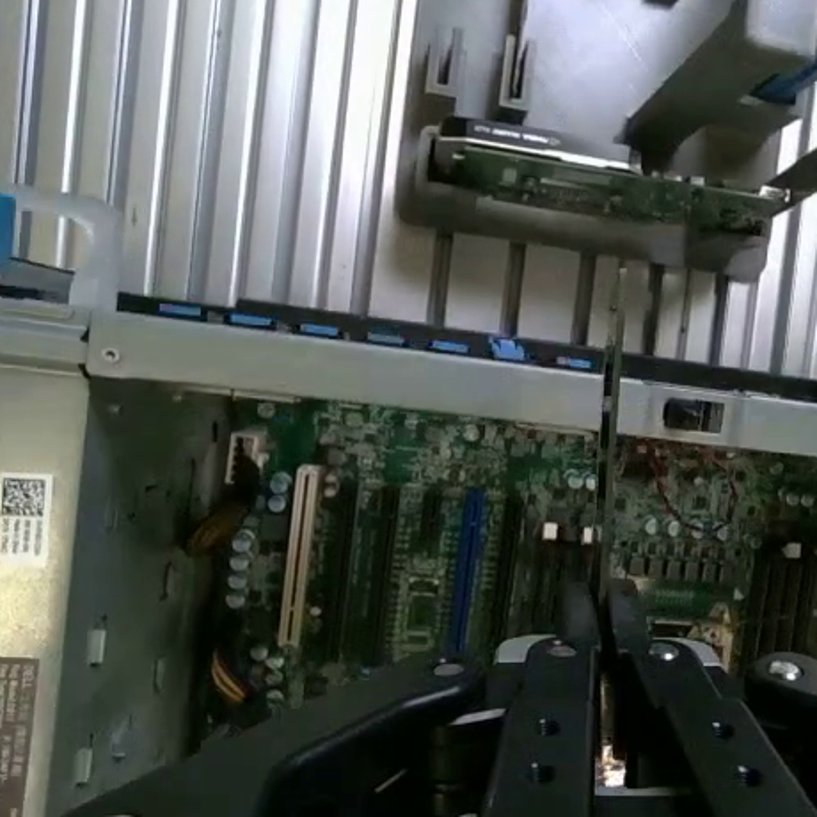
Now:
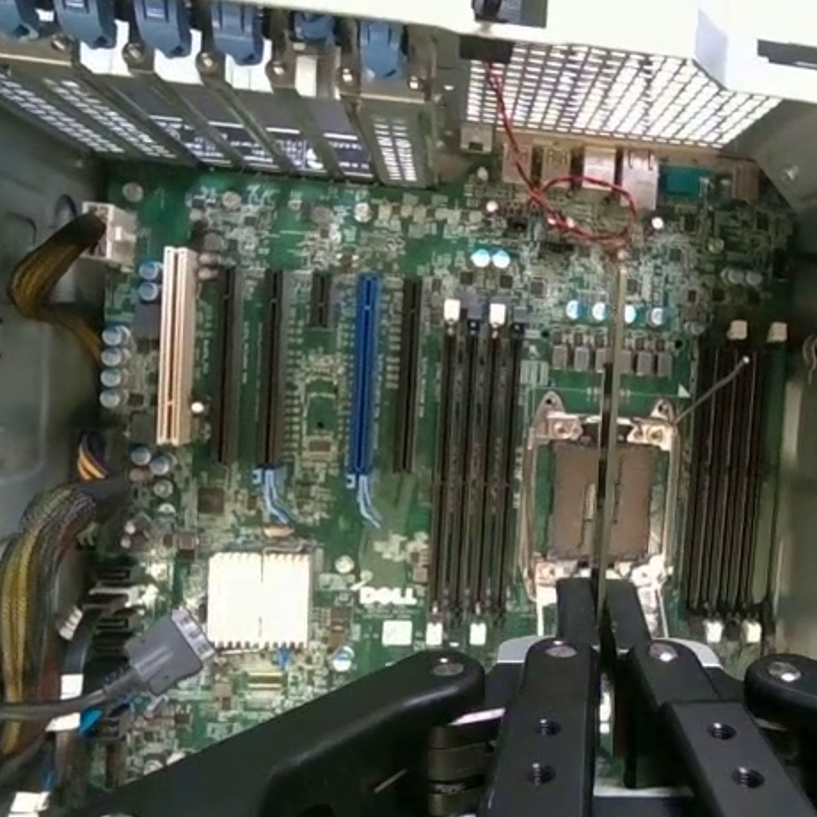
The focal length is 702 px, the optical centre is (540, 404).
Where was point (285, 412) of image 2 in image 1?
[388, 610]
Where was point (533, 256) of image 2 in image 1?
[618, 475]
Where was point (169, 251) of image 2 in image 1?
[300, 472]
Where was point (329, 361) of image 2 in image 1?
[432, 564]
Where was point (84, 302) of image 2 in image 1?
hidden
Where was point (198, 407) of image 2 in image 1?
[316, 611]
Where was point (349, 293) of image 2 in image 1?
[453, 505]
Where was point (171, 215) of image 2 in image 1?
[298, 431]
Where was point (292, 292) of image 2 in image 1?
[403, 503]
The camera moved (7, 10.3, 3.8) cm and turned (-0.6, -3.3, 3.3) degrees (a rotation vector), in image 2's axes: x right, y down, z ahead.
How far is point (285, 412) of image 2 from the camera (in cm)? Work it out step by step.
Same point in image 1: (388, 610)
Lens distortion: small
With the camera's turn undone = (388, 610) rotated by (0.6, 3.3, -3.3) degrees = (442, 607)
Disparity in y = 607 − 412 = 195 px
Pixels from centre = 607 − 404 = 203 px
Depth = (focal length × move down − pixels from centre × move ahead) / disparity = (702 × 10.3 − 203 × 3.8) / 195 = (7230.6 − 771.4) / 195 = 6459.2 / 195 = 33.1 cm
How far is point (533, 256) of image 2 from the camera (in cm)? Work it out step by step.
Same point in image 1: (618, 475)
Lens distortion: small
With the camera's turn undone = (618, 475) rotated by (0.6, 3.3, -3.3) degrees = (663, 462)
Disparity in y = 462 − 256 = 206 px
Pixels from centre = 462 − 404 = 58 px
Depth = (focal length × move down − pixels from centre × move ahead) / disparity = (702 × 10.3 − 58 × 3.8) / 206 = (7230.6 − 220.4) / 206 = 7010.2 / 206 = 34.0 cm
